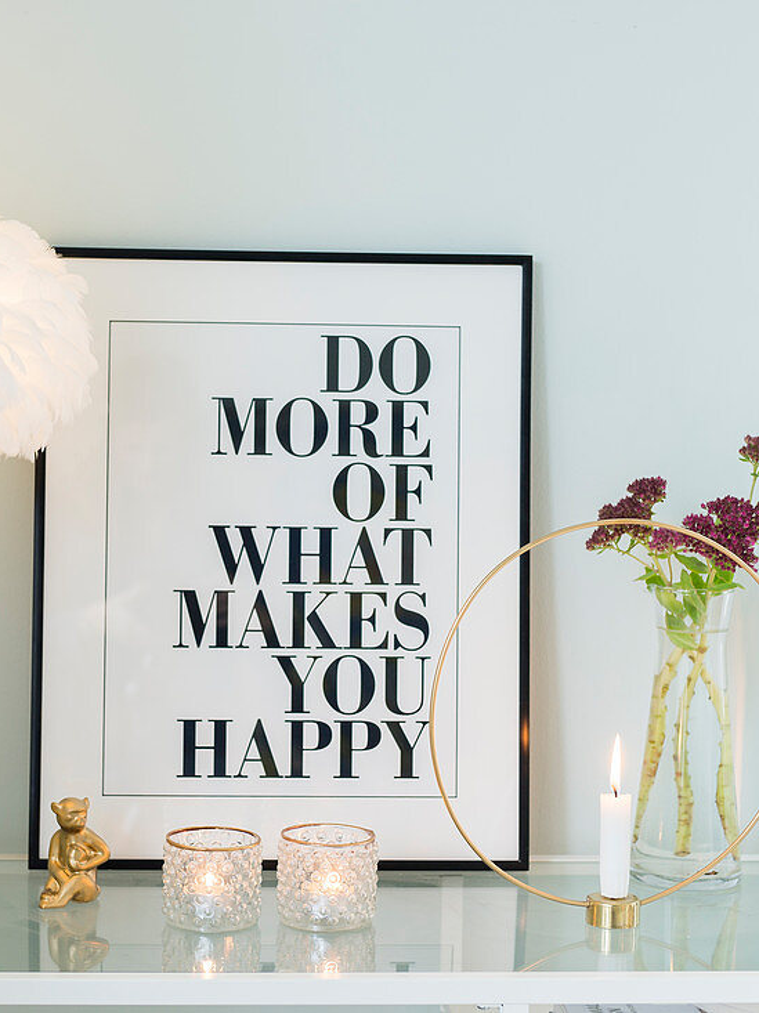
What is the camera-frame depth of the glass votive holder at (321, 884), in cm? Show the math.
Edge pixels: (327, 822), (327, 932)
Real size across the view: about 10.8 cm
Size in the image = 932 - 822 = 110 px
Focal length: about 1220 px
Distance from the camera = focal length * real size / size in the image = 1220 * 10.8 / 110 = 119.8 cm
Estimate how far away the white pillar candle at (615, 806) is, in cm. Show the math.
Edge pixels: (618, 736), (614, 899)
Real size across the view: about 15.8 cm
Size in the image = sqrt((618 - 614)^2 + (899 - 736)^2) = 163 px
Distance from the camera = focal length * real size / size in the image = 1220 * 15.8 / 163 = 118.3 cm
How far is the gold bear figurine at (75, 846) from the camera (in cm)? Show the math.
Edge pixels: (74, 797), (60, 907)
Real size across the view: about 11.4 cm
Size in the image = sqrt((74 - 60)^2 + (907 - 797)^2) = 111 px
Distance from the camera = focal length * real size / size in the image = 1220 * 11.4 / 111 = 125.3 cm
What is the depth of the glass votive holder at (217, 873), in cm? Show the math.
Edge pixels: (211, 826), (211, 933)
Real size across the view: about 10.5 cm
Size in the image = 933 - 826 = 107 px
Distance from the camera = focal length * real size / size in the image = 1220 * 10.5 / 107 = 119.7 cm
